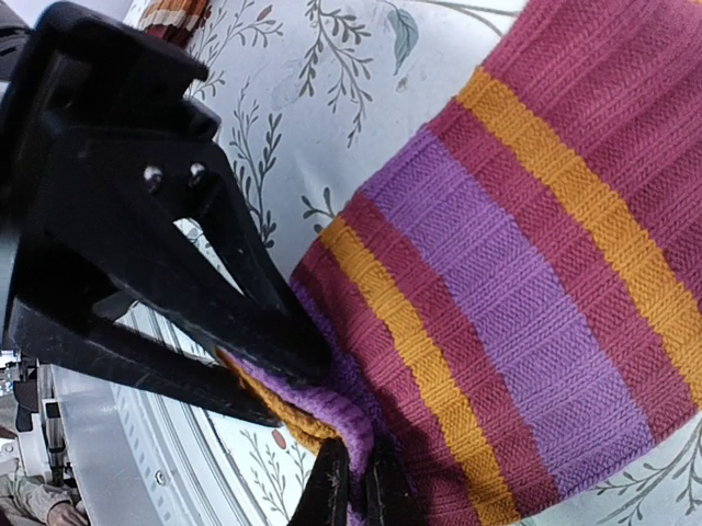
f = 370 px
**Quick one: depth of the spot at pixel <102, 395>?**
Approximately 267 mm

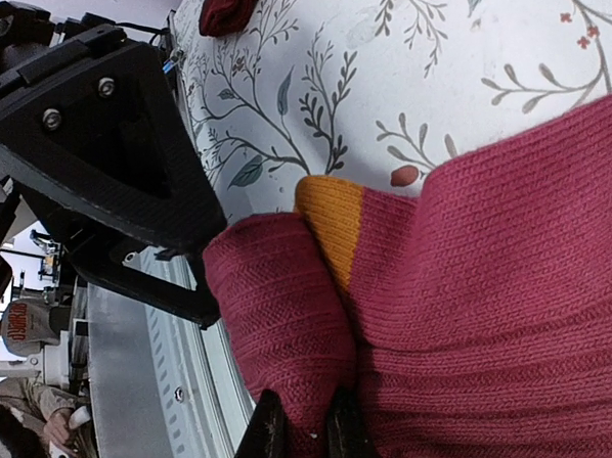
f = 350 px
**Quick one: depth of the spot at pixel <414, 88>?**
Approximately 107 mm

